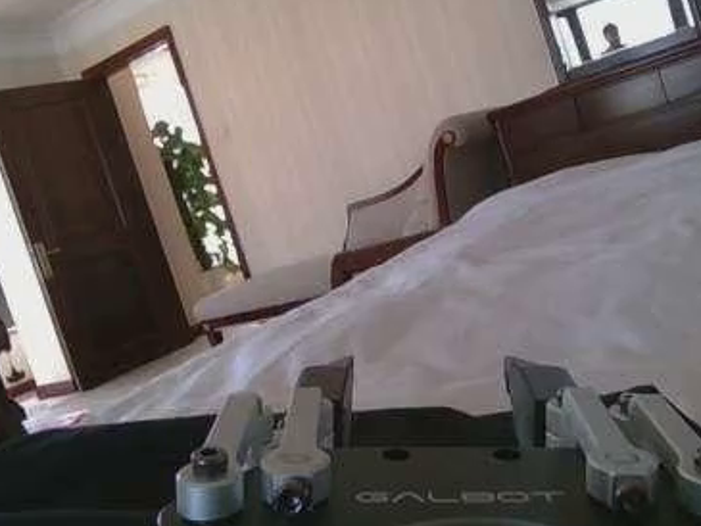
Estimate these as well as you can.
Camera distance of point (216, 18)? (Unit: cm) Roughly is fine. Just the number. 459
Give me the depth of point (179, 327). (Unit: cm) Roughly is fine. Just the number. 551
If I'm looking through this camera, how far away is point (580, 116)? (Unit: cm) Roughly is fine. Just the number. 307
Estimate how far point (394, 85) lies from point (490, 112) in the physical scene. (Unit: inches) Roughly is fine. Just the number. 35
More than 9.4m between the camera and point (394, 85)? No
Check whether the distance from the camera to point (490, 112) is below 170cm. No
